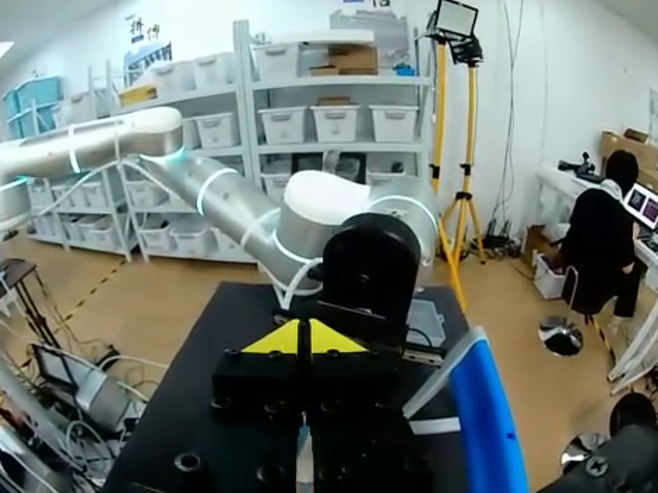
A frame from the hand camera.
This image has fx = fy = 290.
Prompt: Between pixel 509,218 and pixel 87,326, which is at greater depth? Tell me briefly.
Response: Probably pixel 509,218.

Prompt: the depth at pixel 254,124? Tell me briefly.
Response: About 1.70 m from the camera.

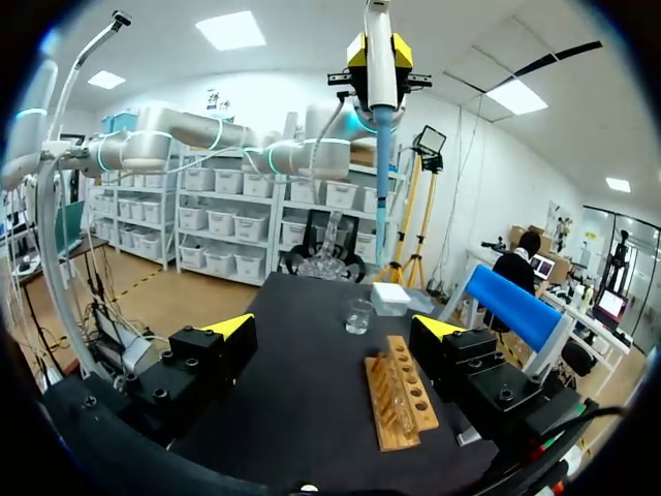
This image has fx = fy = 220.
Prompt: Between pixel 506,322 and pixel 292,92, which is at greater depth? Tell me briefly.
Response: Probably pixel 292,92.

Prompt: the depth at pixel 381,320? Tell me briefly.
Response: About 0.64 m from the camera.

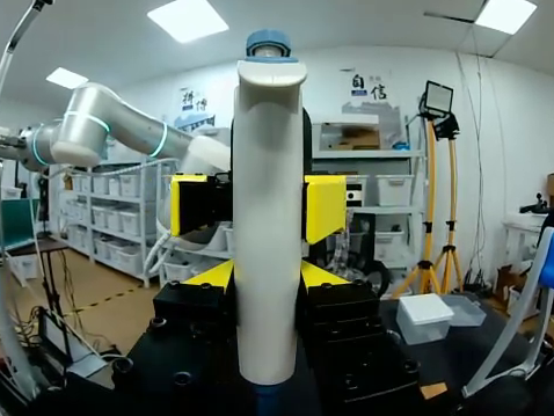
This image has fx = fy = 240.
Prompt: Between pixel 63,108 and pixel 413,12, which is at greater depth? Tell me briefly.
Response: Probably pixel 63,108.

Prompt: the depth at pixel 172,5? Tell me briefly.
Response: About 1.37 m from the camera.

